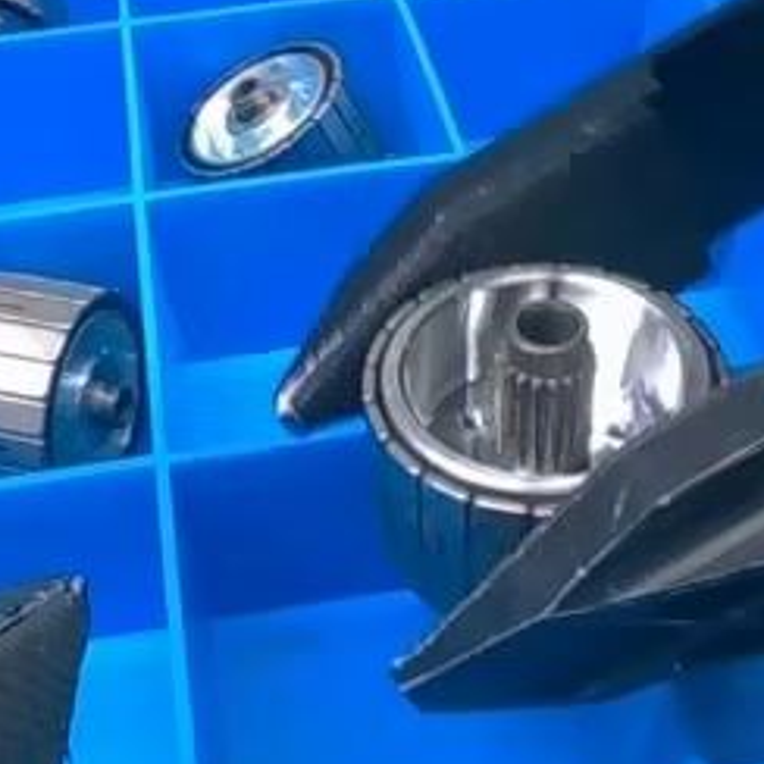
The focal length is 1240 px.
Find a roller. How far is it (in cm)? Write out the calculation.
Pixel: (543, 396)
Opposite edges: (379, 495), (635, 283)
Apparent size = sqrt((635 - 379)**2 + (495 - 283)**2) = 332 px
True size ~ 3.8 cm
Distance = focal length * true size / apparent size = 1240 * 3.8 / 332 = 14.2 cm
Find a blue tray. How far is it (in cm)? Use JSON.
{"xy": [308, 693], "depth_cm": 17.0}
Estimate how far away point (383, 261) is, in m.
0.154
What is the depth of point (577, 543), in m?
0.110
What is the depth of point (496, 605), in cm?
11.5
